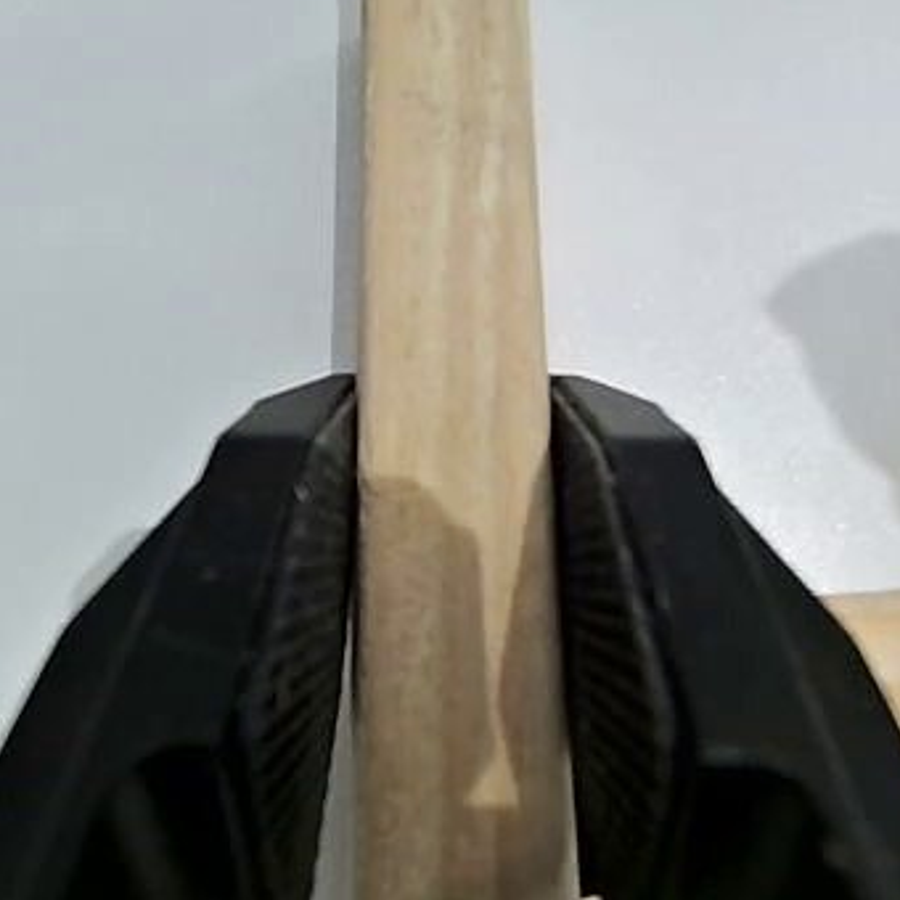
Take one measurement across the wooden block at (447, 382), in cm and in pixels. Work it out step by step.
Real span ≈ 2.0 cm
Opposite edges: (361, 383), (546, 381)
Apparent span = sqrt((546 - 361)^2 + (383 - 381)^2) = 185 px
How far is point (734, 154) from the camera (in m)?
0.124
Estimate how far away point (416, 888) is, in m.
0.071
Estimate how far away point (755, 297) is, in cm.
11.7
